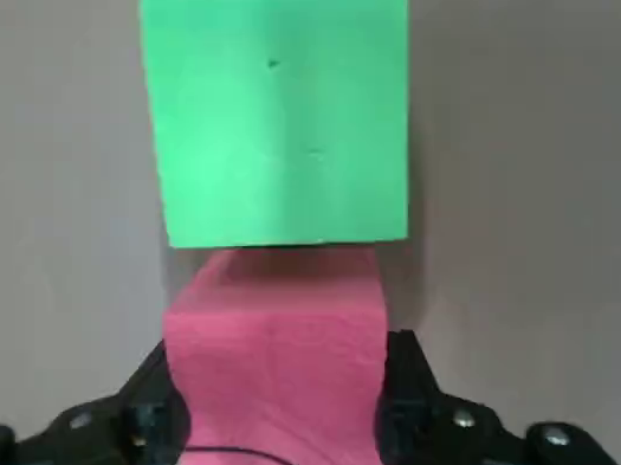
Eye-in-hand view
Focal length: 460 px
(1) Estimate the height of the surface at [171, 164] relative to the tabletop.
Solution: 5.6 cm
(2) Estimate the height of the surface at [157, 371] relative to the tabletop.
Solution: 6.1 cm
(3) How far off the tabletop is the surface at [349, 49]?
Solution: 5.5 cm
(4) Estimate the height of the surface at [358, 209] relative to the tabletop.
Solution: 5.5 cm
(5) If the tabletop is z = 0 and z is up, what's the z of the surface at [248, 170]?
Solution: 5.6 cm
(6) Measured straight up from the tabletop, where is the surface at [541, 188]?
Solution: 0.0 cm
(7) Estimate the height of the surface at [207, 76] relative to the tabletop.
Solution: 5.5 cm
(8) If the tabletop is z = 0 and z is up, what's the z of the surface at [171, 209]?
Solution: 5.6 cm
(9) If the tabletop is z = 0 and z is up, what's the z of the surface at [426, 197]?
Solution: 0.0 cm
